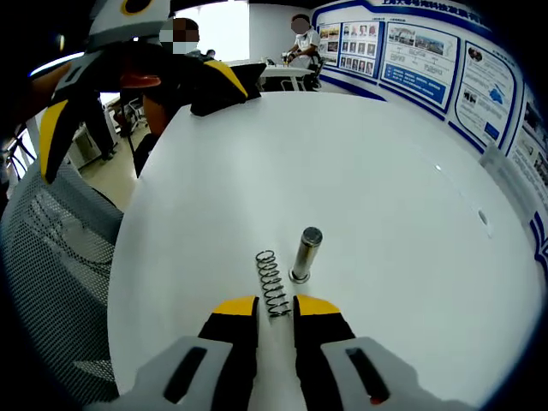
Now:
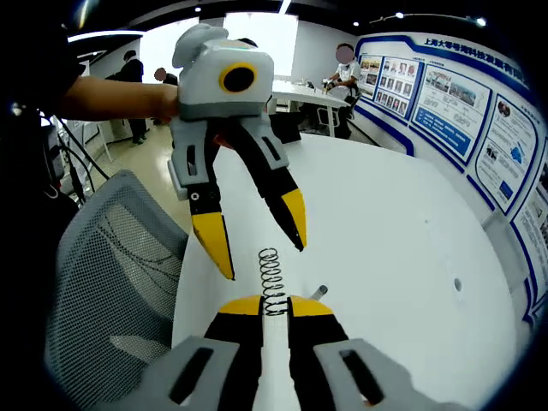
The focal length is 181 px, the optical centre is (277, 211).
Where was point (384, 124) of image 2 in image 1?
[353, 87]
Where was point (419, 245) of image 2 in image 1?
[430, 177]
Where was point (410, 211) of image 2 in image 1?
[405, 144]
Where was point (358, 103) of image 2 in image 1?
[322, 72]
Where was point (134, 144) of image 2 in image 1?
[103, 161]
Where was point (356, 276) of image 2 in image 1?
[367, 221]
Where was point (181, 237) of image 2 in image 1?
[117, 221]
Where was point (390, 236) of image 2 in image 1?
[394, 169]
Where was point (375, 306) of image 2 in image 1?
[407, 263]
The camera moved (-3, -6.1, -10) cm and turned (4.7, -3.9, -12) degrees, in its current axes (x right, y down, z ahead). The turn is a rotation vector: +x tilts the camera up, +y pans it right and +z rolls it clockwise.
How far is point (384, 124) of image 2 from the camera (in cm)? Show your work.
Match in image 1: (353, 87)
Lens distortion: too large to triangulate
Depth ≈ 254.1 cm
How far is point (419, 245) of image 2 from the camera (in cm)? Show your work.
Match in image 1: (430, 177)
Lens distortion: too large to triangulate
Depth ≈ 32.8 cm
